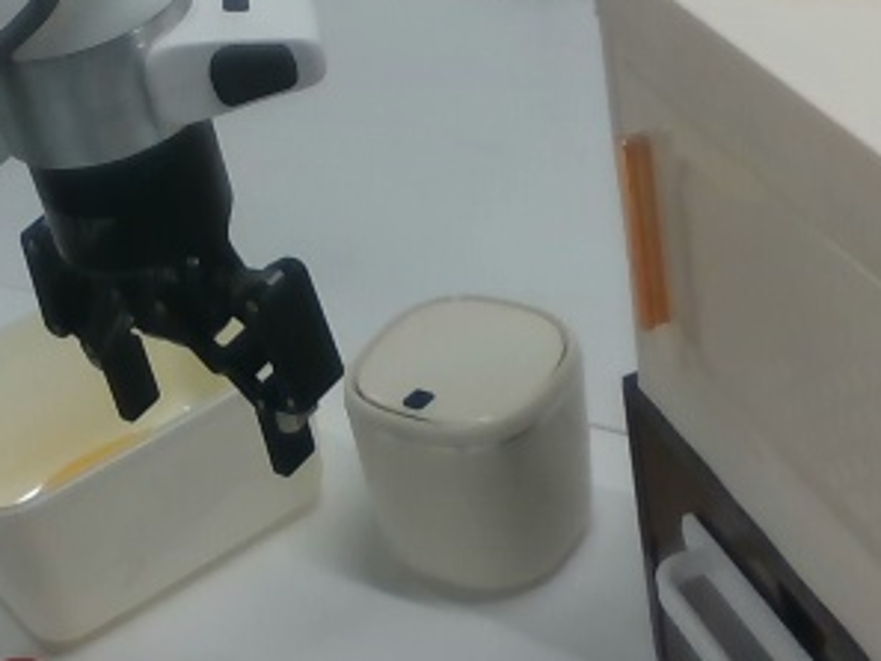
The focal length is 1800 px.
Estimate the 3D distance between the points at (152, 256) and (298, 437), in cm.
10.7
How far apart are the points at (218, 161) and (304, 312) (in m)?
0.068
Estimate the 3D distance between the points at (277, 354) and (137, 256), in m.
0.067
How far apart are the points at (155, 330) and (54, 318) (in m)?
0.065
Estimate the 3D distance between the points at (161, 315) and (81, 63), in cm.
12.8
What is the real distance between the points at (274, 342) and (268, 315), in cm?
1.3
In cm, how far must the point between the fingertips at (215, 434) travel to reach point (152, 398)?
4.3
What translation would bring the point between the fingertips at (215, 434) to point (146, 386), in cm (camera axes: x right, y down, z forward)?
-3.1, -2.0, 2.5
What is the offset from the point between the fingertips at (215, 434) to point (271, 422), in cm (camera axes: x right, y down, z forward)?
2.3, -0.9, -5.4
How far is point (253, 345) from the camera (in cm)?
73.3
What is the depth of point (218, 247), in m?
0.709
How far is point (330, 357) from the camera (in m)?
0.721
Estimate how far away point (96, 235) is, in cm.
69.2
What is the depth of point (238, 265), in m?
0.717
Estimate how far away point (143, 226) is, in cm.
68.8
